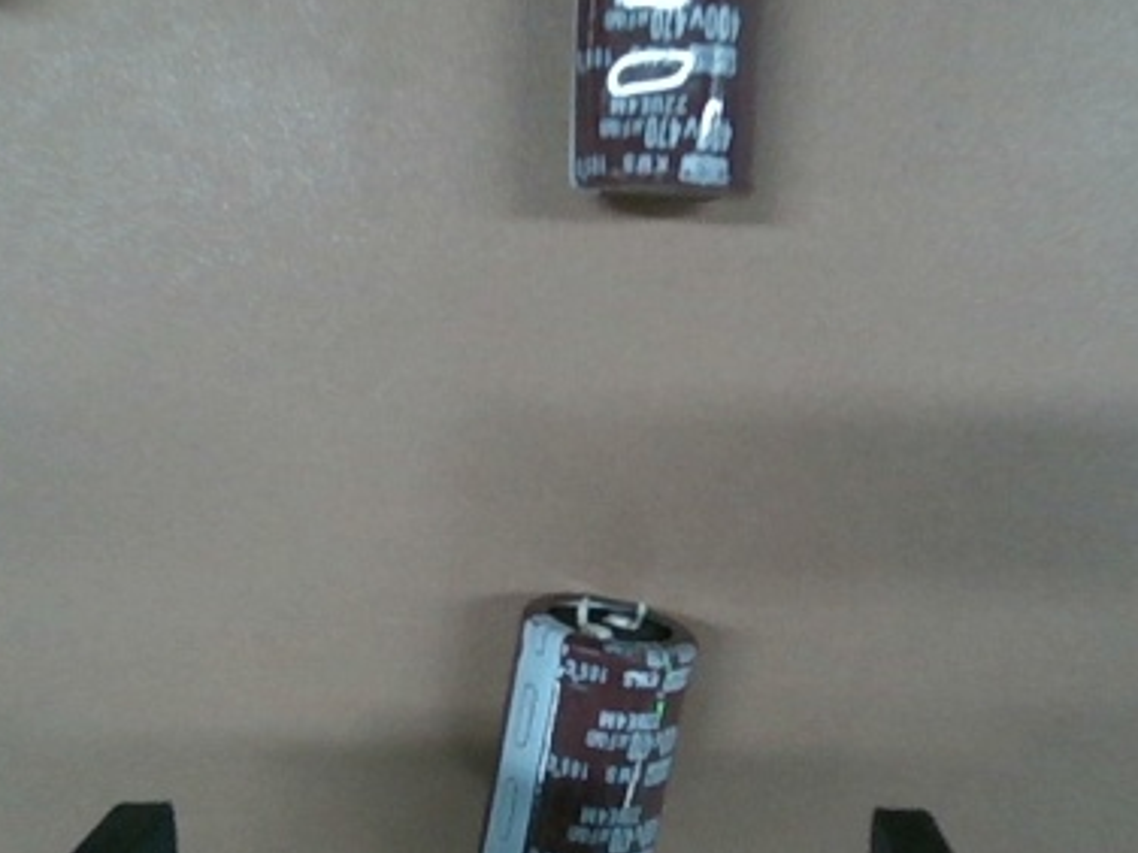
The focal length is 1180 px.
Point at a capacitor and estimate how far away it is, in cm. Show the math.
Location: (603, 666)
Endpoints: (503, 740), (670, 770)
Size in the image = √((670 - 503)² + (770 - 740)²) = 170 px
Physical size ≈ 2.8 cm
Depth = focal length · physical size / size in the image = 1180 · 2.8 / 170 = 19.4 cm
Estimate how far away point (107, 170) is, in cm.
20.3
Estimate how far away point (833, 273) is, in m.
0.207
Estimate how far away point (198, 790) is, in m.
0.217
